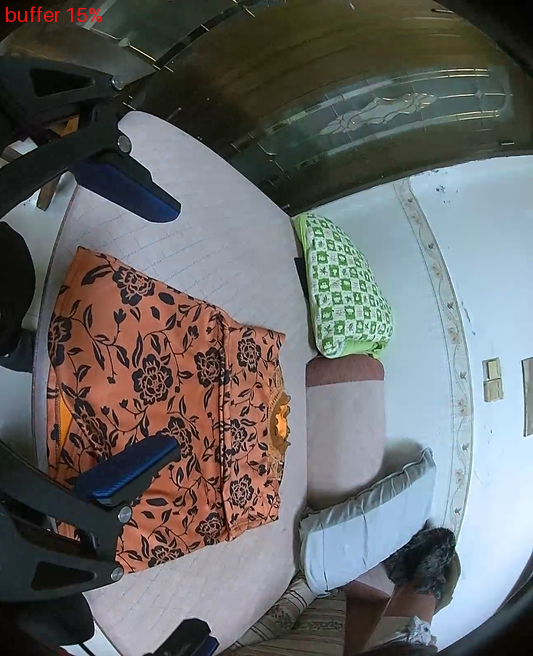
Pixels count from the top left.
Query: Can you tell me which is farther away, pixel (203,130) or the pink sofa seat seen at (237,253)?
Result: Pixel (203,130)
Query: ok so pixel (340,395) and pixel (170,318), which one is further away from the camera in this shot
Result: Pixel (340,395)
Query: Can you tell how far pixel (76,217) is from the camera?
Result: Around 12 inches
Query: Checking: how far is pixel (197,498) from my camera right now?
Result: Around 14 inches
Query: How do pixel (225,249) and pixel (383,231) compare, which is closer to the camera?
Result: Pixel (225,249)
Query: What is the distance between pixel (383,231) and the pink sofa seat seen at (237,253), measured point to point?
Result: Around 34 inches
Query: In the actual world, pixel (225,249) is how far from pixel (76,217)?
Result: Around 14 inches
